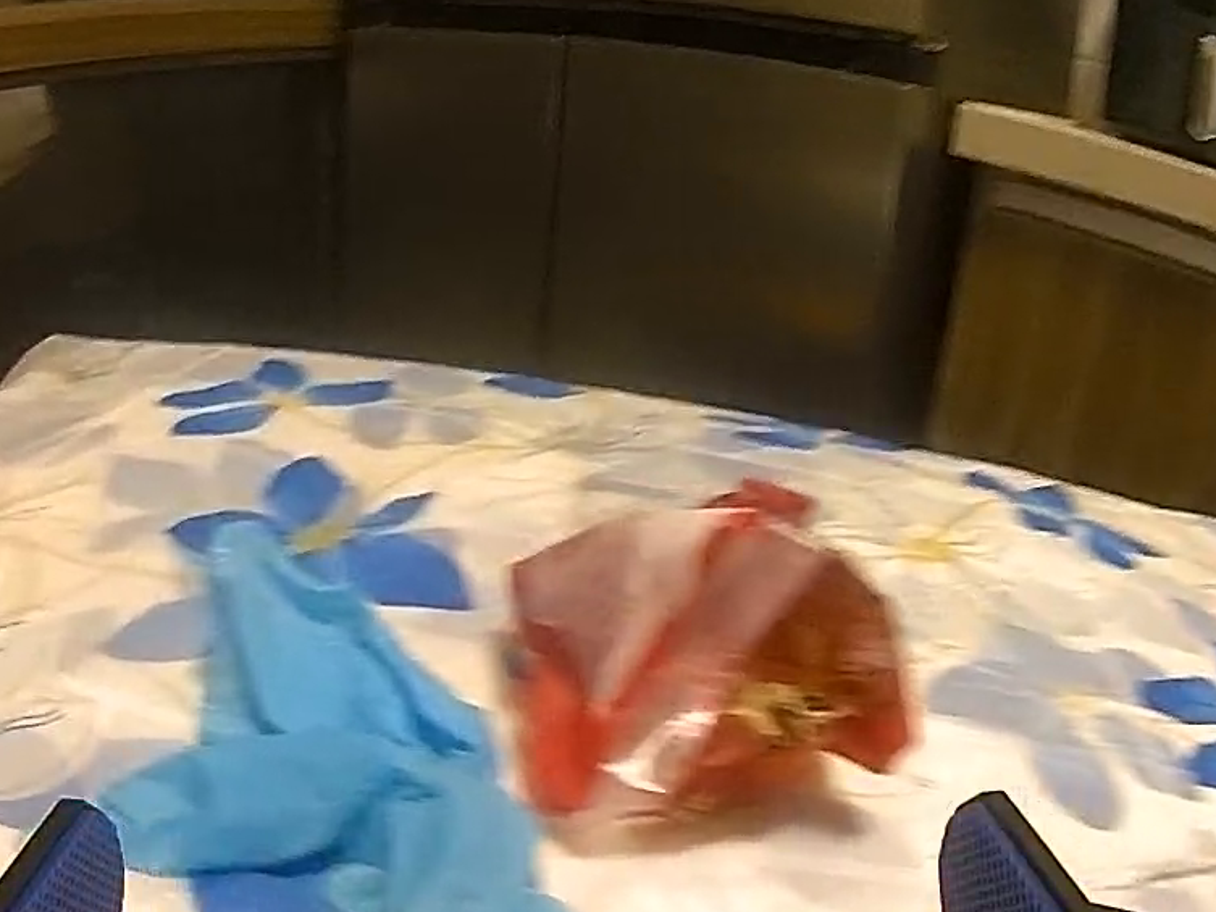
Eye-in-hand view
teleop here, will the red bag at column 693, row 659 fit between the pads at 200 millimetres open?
Yes
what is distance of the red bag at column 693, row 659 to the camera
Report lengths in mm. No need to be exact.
215
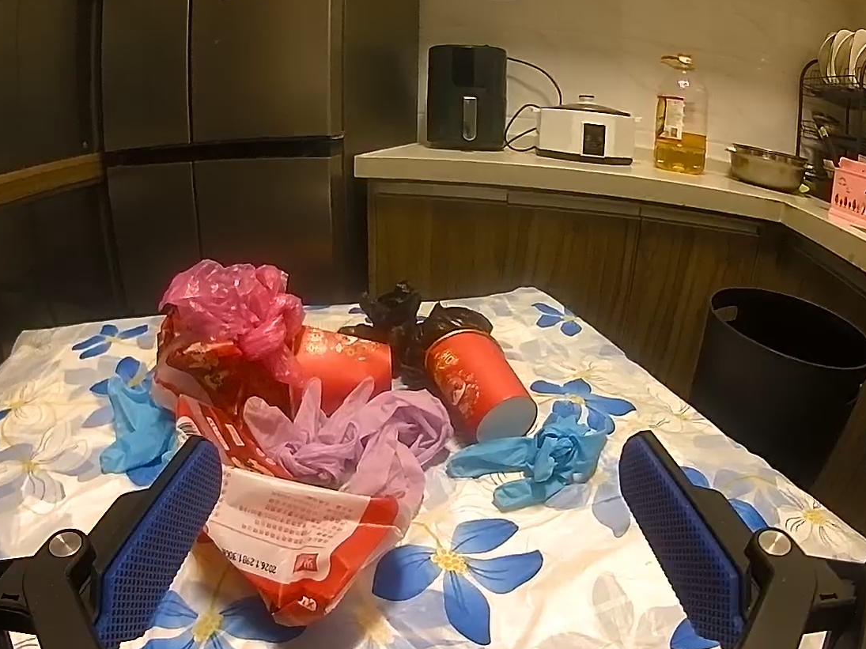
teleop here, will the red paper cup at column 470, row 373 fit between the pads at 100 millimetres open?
Yes
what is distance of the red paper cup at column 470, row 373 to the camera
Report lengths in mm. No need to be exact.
368
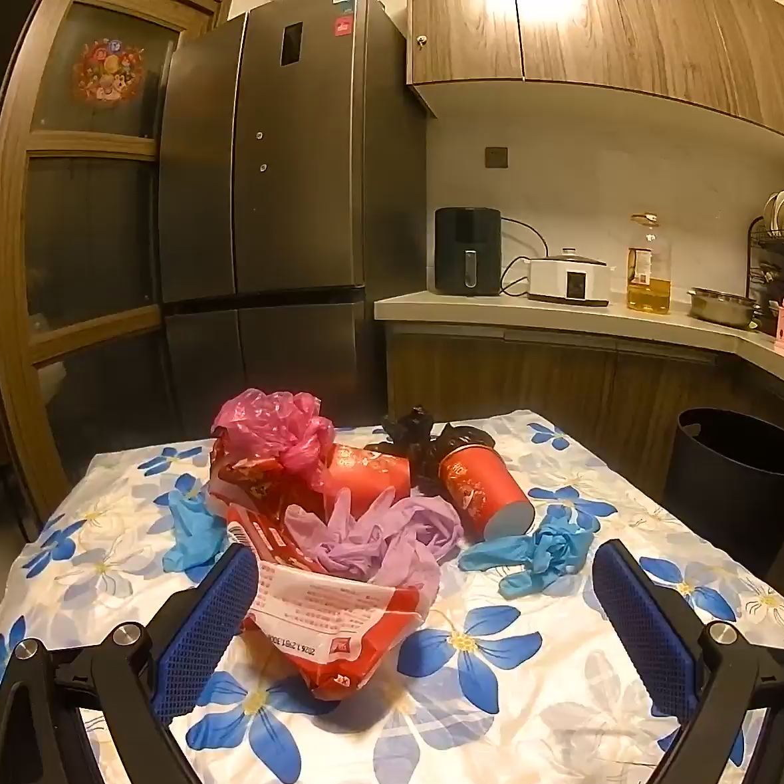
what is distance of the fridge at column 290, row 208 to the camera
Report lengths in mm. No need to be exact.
873
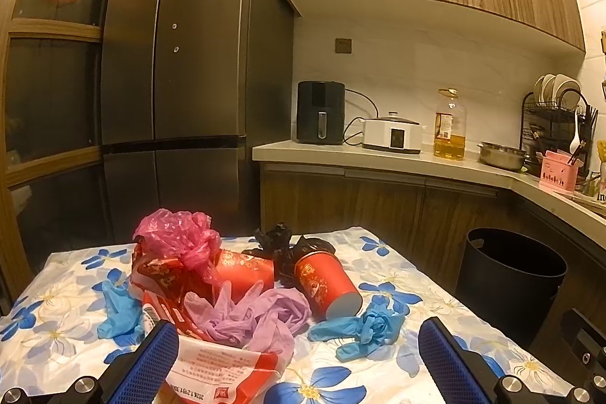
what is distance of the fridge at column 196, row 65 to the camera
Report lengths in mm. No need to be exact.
844
